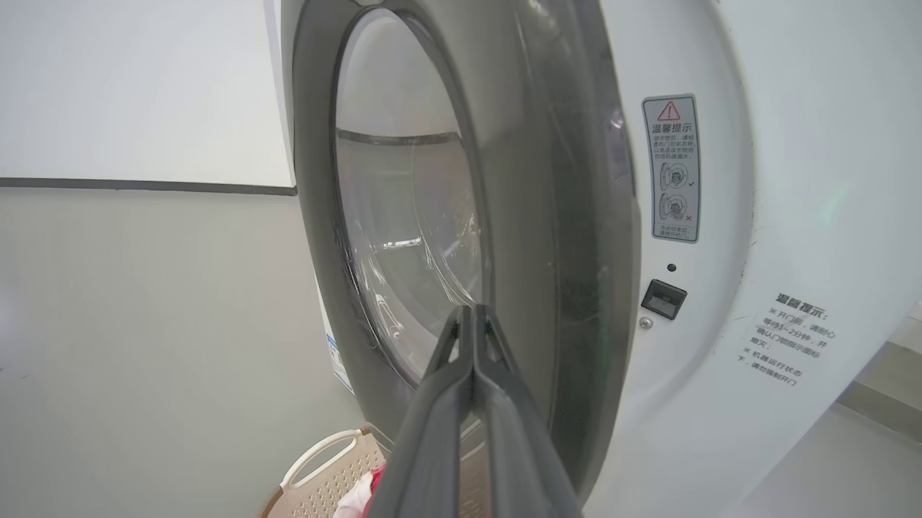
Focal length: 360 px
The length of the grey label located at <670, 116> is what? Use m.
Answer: 0.081 m
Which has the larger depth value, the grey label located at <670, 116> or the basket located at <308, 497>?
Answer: the basket
